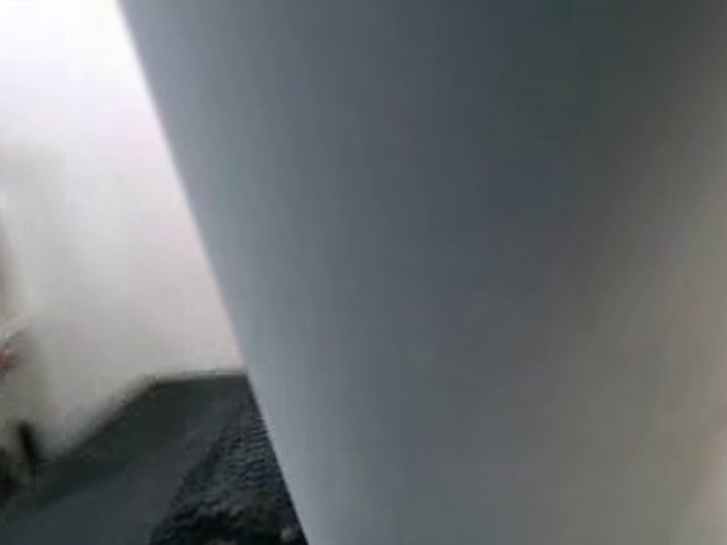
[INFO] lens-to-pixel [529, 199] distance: 4.5 centimeters
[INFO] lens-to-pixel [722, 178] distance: 4.5 centimeters
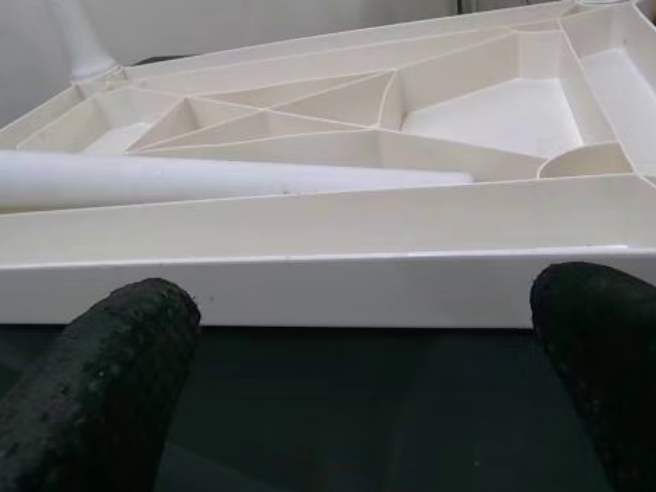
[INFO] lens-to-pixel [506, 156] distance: 19.8 centimeters
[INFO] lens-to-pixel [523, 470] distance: 14.4 centimeters
